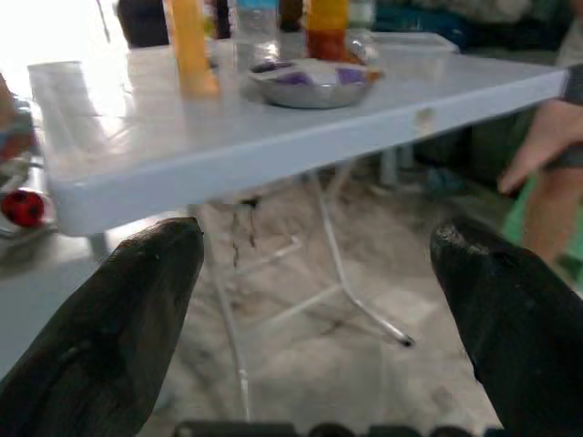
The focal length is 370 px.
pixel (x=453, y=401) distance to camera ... 90.2 centimetres
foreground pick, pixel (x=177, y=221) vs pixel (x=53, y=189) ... pixel (x=177, y=221)
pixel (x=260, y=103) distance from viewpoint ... 40.7 centimetres
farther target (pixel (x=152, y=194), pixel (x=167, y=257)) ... pixel (x=152, y=194)
